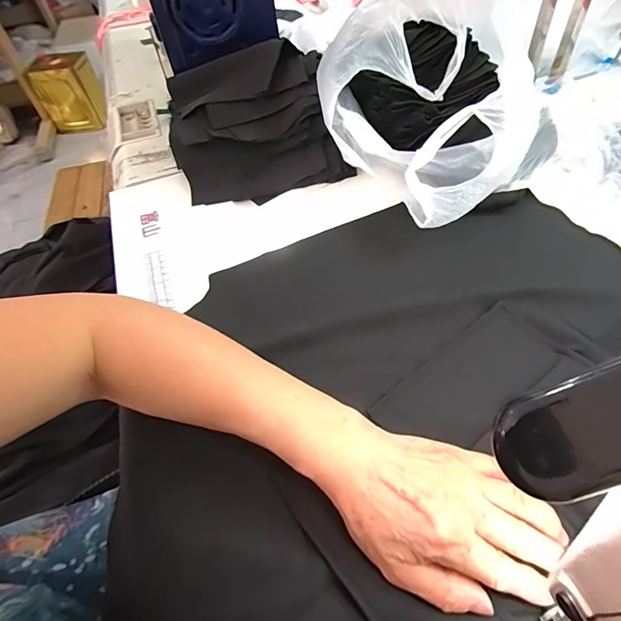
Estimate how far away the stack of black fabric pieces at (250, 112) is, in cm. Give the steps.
Edge pixels: (172, 154), (321, 108)
Physical span ≈ 21.0 cm
Span in the image = √((321 - 172)² + (154 - 108)²) = 156 px
Focal length ≈ 400 px
Distance = focal length · physical span / span in the image = 400 · 21.0 / 156 = 53.8 cm
